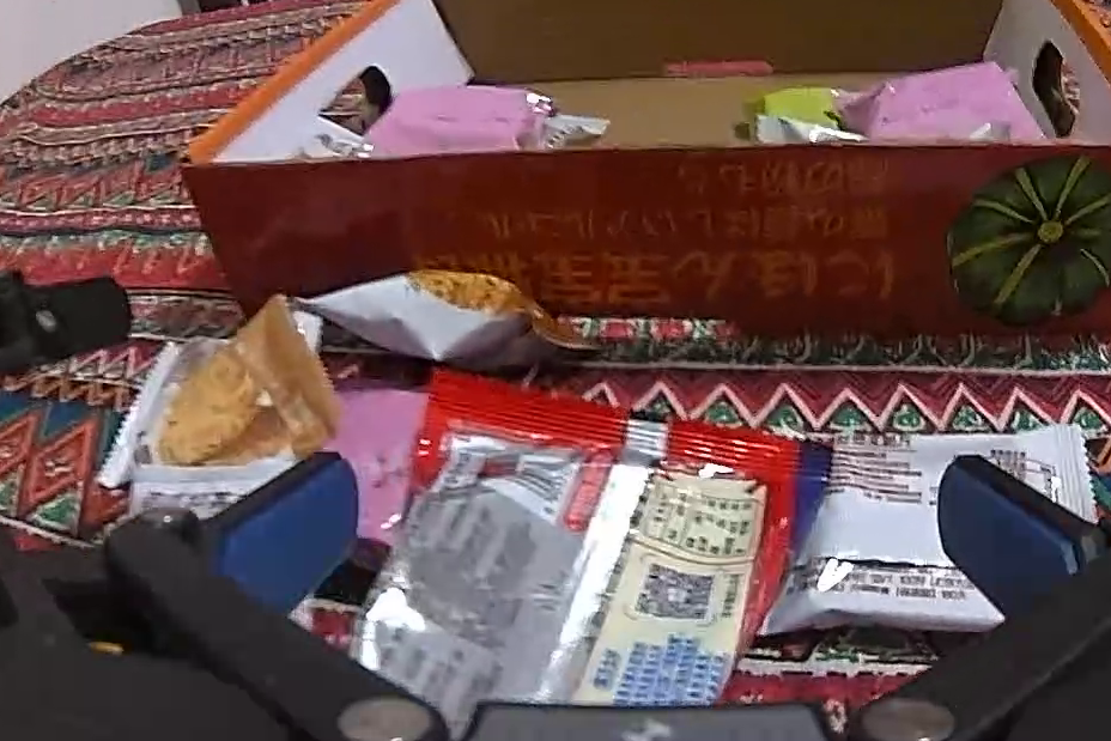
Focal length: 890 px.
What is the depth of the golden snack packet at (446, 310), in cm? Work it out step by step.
Real size ≈ 2.6 cm
Endpoints: (442, 363), (450, 271)
Size in the image = sqrt((450 - 442)^2 + (363 - 271)^2) = 92 px
Distance = focal length * real size / size in the image = 890 * 2.6 / 92 = 25.2 cm
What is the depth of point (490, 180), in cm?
26.1
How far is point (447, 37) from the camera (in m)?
0.48
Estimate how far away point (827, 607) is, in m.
0.18
